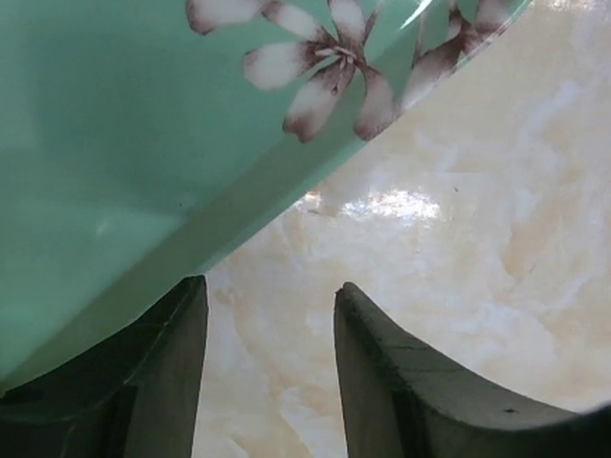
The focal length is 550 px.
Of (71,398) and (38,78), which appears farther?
(38,78)

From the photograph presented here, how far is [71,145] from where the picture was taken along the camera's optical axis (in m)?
0.152

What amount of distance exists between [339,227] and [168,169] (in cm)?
5.5

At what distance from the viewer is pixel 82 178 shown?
157mm

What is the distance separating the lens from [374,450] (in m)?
0.091

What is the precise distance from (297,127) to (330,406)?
114 mm

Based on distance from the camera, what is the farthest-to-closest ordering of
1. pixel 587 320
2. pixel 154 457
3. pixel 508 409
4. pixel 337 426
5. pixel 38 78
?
pixel 337 426, pixel 587 320, pixel 38 78, pixel 154 457, pixel 508 409

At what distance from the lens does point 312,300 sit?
18.6 centimetres

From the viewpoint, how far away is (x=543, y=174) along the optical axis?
0.165 meters

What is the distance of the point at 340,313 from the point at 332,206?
0.138 ft

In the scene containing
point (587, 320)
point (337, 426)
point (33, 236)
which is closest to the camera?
point (33, 236)

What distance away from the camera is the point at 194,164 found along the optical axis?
6.16 inches

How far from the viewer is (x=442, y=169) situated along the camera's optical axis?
16.3 cm

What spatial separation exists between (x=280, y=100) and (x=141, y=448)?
0.097 m

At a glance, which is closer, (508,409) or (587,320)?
(508,409)

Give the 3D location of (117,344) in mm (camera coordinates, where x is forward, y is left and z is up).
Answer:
(96, 34, -21)

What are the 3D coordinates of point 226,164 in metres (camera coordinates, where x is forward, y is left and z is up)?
(0.157, 0.023, 0.019)

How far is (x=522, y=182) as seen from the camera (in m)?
0.166

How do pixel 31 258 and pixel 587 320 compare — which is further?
pixel 587 320

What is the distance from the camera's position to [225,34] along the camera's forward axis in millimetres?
139

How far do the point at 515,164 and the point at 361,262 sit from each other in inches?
2.13

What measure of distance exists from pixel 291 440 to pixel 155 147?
5.22 inches

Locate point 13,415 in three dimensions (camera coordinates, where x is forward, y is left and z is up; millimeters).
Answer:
(60, 33, -21)
